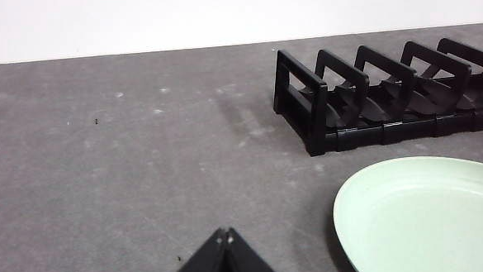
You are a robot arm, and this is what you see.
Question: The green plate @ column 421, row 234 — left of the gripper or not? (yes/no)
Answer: No.

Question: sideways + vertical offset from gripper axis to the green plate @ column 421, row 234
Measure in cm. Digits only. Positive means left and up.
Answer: -14.7, -7.6

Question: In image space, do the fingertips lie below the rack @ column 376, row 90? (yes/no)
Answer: Yes.

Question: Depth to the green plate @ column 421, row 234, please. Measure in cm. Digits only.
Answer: 28.2

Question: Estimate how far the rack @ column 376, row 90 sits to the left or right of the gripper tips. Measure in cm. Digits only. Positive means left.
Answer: -19.4

